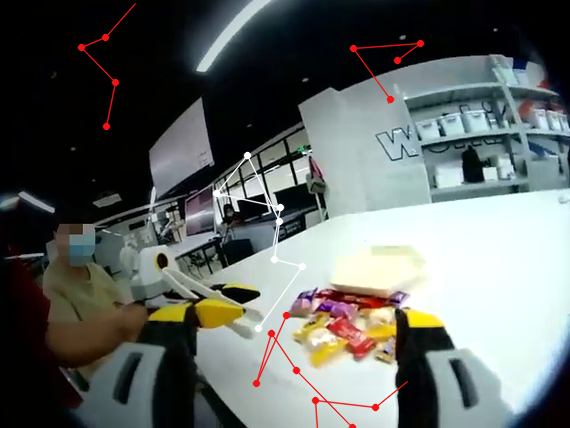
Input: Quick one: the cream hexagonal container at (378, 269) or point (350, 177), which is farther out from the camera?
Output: point (350, 177)
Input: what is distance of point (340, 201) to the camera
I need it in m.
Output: 2.69 m
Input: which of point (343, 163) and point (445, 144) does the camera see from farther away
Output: point (343, 163)
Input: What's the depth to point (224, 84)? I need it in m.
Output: 1.75 m
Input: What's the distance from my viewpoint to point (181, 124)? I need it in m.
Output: 0.66 m
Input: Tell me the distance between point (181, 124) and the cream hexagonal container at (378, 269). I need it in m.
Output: 0.96 m
